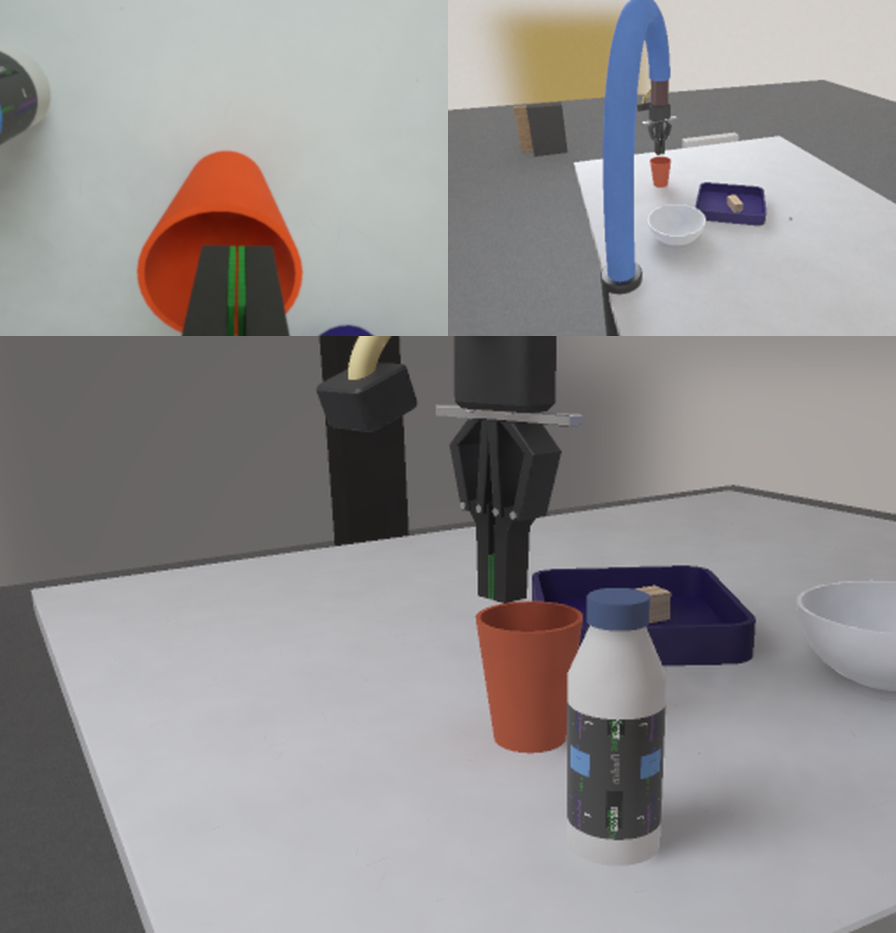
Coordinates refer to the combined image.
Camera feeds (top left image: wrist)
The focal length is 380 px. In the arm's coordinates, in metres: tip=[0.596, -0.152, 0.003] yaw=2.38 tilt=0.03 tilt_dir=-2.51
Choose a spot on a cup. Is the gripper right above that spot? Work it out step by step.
Cup: at (185, 238)
Spot straight below the gripper: (237, 164)
Offset right in the image ≈ -0.028 m
Offset up in the image ≈ -0.030 m
Image right, in the arm's axes = (cos(yaw), sin(yaw)) = (cos(2.38), sin(2.38)) = (-0.724, 0.690)
Image up, in the arm's axes = (-sin(yaw), cos(yaw)) = (-0.690, -0.724)
Move = offset right × image right + offset up × image up = -0.028 × (-0.724, 0.690) + (-0.030) × (-0.690, -0.724) = (0.041, 0.002) m
New position = tip + move = (0.596, -0.152) + (0.041, 0.002) = (0.637, -0.150) m
Length of the move = √(0.041² + 0.002²) = 0.041 m
Lined up (within 0.02 m)? 0.041 ≥ 0.02, so no
